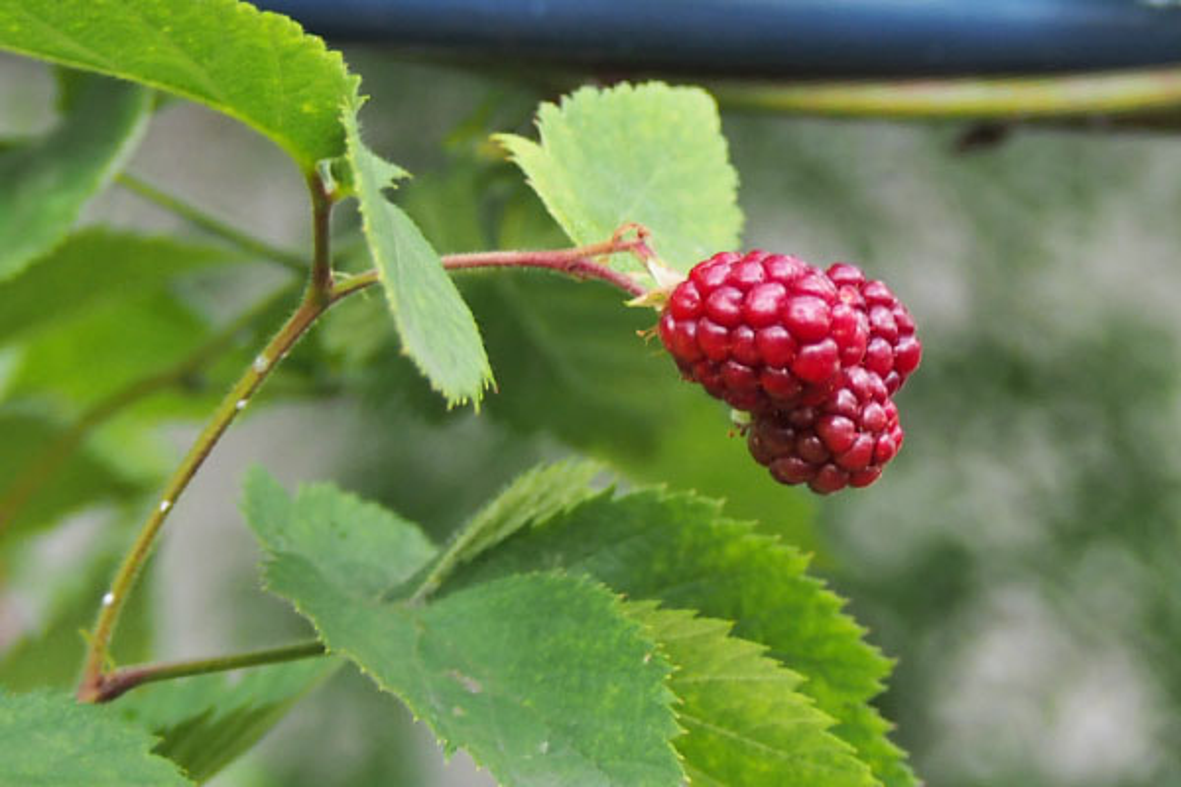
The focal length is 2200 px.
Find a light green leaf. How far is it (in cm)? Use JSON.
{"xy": [416, 282], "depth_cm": 19.5}
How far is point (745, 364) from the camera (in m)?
0.209
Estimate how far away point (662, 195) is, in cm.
24.5
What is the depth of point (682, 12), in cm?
29.4
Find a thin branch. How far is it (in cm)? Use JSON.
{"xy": [258, 378], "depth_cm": 21.7}
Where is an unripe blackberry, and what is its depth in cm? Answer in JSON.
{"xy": [764, 329], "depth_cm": 20.6}
